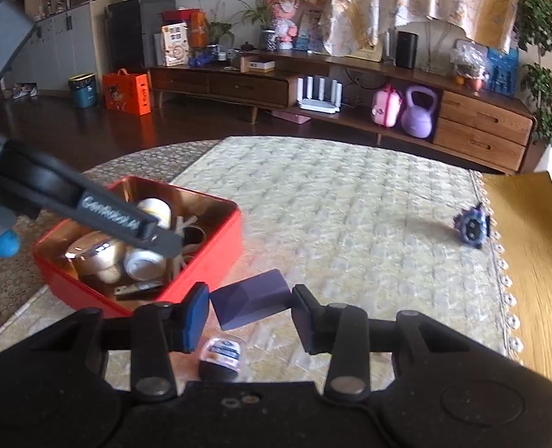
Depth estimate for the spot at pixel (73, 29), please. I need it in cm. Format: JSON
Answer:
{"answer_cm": 227.4}
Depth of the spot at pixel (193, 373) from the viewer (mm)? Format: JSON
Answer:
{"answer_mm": 265}
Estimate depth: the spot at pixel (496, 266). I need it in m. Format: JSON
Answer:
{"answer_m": 0.381}
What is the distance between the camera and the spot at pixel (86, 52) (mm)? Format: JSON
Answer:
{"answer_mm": 2347}
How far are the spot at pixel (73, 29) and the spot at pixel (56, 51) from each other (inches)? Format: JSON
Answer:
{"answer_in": 19.1}
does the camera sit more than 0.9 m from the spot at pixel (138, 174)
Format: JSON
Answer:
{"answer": false}
